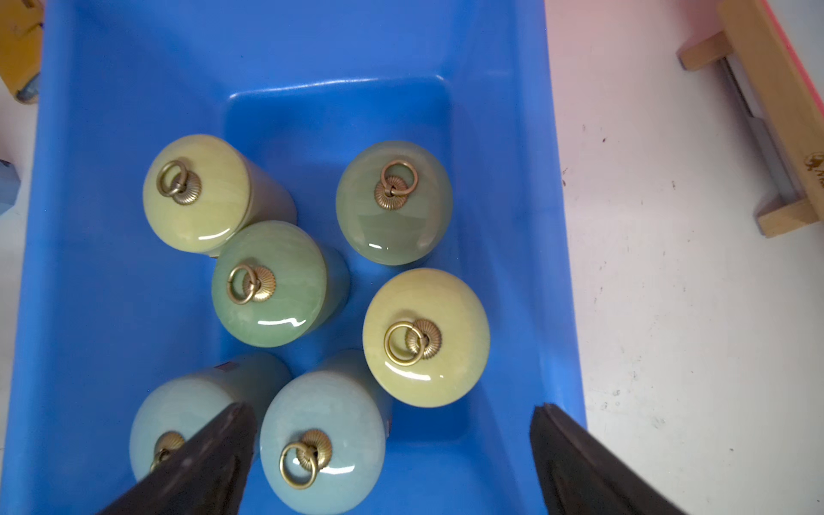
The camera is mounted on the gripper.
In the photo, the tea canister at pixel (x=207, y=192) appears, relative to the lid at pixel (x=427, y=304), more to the left.
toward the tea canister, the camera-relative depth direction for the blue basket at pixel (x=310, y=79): closer
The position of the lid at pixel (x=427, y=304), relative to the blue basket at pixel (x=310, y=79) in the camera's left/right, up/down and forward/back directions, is 11.0 cm right, 20.0 cm down and 12.4 cm back.
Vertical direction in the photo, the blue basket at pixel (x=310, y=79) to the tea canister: down.
